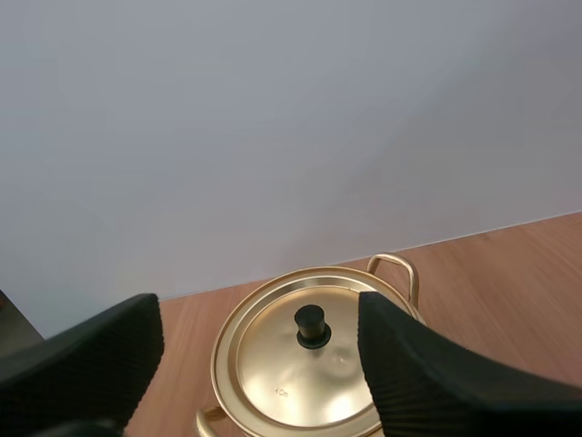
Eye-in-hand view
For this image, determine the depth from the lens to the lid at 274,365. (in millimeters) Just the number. 266
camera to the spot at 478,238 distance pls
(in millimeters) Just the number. 448
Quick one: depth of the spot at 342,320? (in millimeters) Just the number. 291
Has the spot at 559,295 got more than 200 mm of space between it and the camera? yes
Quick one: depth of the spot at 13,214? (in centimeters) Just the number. 42.2
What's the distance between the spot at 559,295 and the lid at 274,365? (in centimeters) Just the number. 29.0
